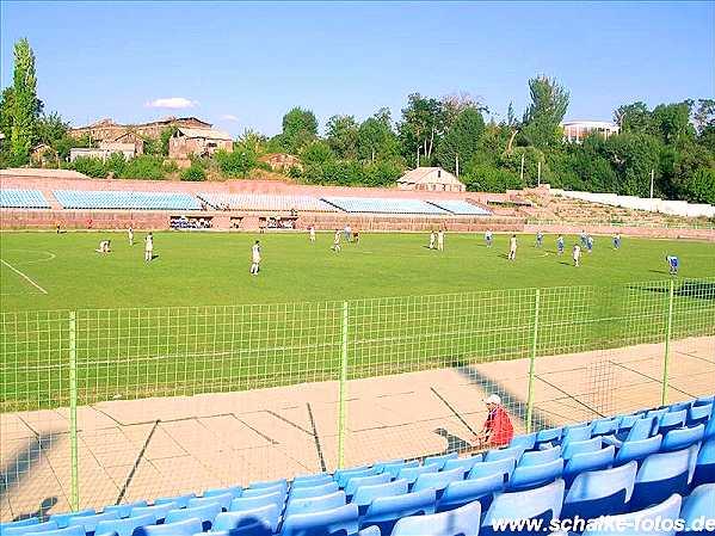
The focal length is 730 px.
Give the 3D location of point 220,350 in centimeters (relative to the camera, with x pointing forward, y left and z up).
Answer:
(1641, 307, -184)

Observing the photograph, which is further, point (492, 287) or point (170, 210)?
point (170, 210)

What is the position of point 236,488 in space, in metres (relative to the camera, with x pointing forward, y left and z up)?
(6.97, 1.15, -2.10)

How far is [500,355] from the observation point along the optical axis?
16.1 metres

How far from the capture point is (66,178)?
6327 cm

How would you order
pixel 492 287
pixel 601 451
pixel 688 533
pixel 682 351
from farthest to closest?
pixel 492 287 > pixel 682 351 > pixel 601 451 > pixel 688 533

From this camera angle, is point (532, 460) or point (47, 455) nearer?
point (532, 460)

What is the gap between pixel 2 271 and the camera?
29168 millimetres

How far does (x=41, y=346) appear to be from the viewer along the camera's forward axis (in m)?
15.7

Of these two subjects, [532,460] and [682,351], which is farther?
[682,351]

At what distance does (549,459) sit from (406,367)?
8.51 m

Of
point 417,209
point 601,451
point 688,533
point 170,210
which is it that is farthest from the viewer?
point 417,209

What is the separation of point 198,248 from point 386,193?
3883cm

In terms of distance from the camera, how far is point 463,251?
1818 inches

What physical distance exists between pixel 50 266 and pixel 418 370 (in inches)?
859

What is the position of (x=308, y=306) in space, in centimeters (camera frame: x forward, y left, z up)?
(2219, 148, -116)

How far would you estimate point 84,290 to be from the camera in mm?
24632

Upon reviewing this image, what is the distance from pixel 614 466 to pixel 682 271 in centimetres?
3449

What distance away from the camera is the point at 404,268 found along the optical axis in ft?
114

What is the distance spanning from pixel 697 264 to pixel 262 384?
36.4m

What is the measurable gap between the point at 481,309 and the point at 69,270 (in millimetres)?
17410

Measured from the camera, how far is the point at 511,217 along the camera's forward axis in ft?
241

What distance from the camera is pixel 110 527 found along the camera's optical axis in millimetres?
5736
